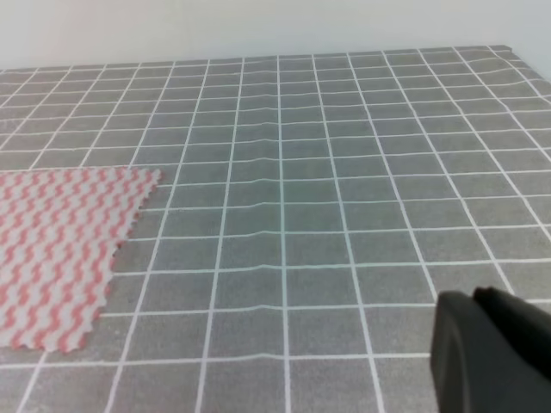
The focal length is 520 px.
Q1. Farther one, the spot at (501, 163) or the towel at pixel (52, 250)?
A1. The spot at (501, 163).

Q2. Depth to the spot at (162, 369), please.
A2. 0.289 metres.

Q3. Give me the direct distance from the towel at pixel (52, 250) to the spot at (501, 163).
A3. 0.377 metres.

Q4. Please report the distance between the lens and the spot at (525, 259).
A4. 0.357 metres.

Q5. Estimate the real-world distance between the spot at (162, 369) and the spot at (525, 259).
A5. 0.248 metres.

Q6. How distant is the spot at (299, 124) from the spot at (56, 219)?
A6. 0.256 metres.

Q7. Let me check the distance from the spot at (19, 48) to the spot at (289, 292).
A7. 0.569 metres.

